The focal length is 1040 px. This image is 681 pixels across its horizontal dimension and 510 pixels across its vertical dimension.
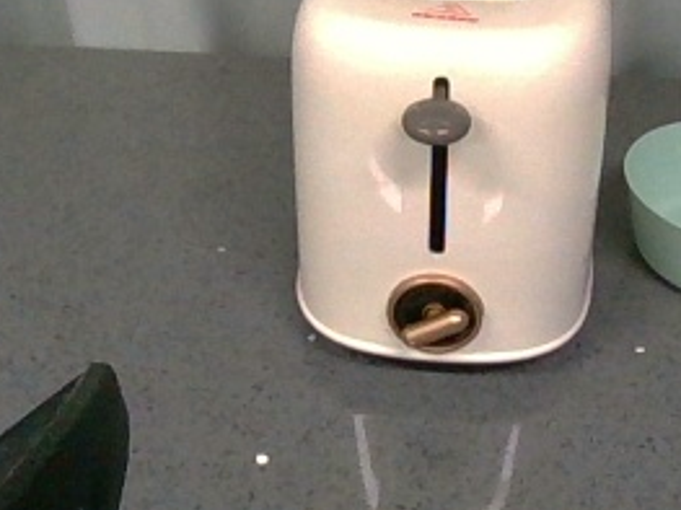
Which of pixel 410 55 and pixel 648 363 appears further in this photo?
pixel 648 363

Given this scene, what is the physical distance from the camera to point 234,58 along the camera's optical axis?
29.80 inches

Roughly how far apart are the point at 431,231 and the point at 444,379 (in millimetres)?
87

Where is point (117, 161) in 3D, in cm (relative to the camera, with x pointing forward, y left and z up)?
(63.1, 13.2, 5.7)

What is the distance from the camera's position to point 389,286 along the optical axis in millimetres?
424

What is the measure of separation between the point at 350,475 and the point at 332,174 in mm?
119

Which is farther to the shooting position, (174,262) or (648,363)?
(174,262)

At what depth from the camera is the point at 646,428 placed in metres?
0.428

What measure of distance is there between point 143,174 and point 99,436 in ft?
1.748

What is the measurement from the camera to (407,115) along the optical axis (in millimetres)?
365

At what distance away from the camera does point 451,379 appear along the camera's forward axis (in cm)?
45.9

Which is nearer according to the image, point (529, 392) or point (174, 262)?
point (529, 392)

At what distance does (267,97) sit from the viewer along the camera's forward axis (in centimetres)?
70.1

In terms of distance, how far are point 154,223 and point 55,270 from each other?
0.192ft

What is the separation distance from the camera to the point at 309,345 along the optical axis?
1.581ft

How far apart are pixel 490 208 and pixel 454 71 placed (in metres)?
0.058

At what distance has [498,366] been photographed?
1.524ft

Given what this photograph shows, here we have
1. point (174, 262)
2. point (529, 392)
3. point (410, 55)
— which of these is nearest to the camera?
point (410, 55)

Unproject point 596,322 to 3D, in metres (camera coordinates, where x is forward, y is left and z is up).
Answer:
(0.487, -0.122, -0.032)

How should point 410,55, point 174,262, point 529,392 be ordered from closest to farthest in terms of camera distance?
point 410,55 < point 529,392 < point 174,262

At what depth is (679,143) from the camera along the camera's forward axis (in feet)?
1.800

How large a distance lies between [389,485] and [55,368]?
165 mm

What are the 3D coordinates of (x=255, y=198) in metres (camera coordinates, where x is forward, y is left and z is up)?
(0.590, 0.047, 0.033)
